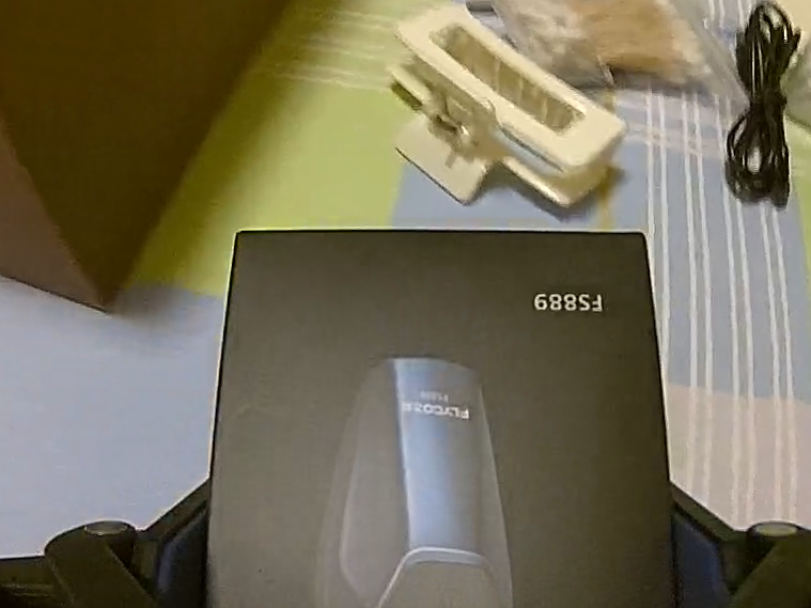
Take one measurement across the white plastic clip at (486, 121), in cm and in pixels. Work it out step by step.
Physical size: about 5.2 cm
Opposite edges: (441, 186), (530, 61)
Apparent size = sqrt((530 - 441)^2 + (186 - 61)^2) = 153 px
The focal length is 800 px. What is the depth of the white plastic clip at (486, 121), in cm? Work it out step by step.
Distance = focal length * physical size / apparent size = 800 * 5.2 / 153 = 27.2 cm
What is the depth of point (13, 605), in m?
0.08
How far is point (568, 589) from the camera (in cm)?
11.5
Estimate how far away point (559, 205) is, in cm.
26.7
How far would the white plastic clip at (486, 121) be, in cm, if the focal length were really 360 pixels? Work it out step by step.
Distance = focal length * physical size / apparent size = 360 * 5.2 / 153 = 12.2 cm
